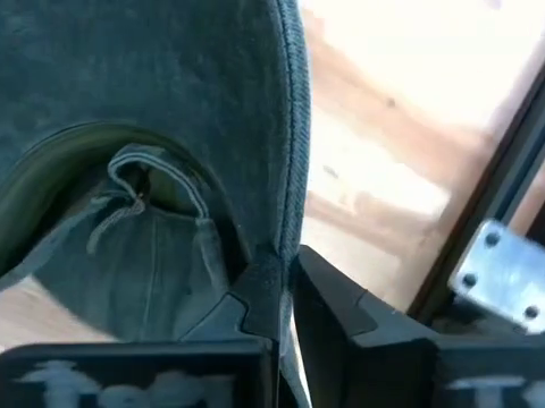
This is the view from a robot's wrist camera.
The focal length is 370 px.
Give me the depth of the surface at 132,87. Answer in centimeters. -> 16.2
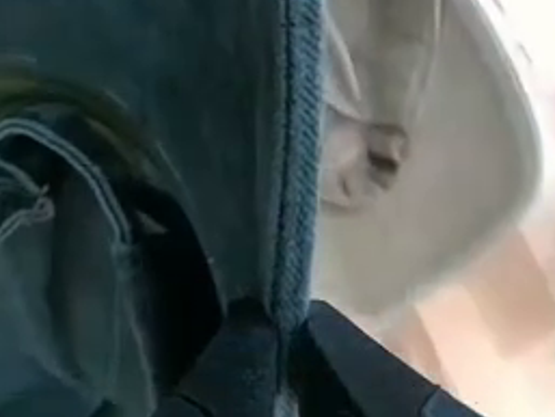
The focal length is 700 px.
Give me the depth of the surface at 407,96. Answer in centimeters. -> 34.8
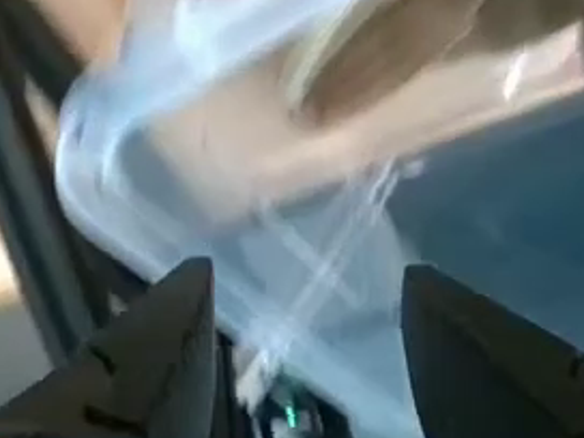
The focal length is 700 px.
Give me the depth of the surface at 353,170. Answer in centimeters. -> 40.0
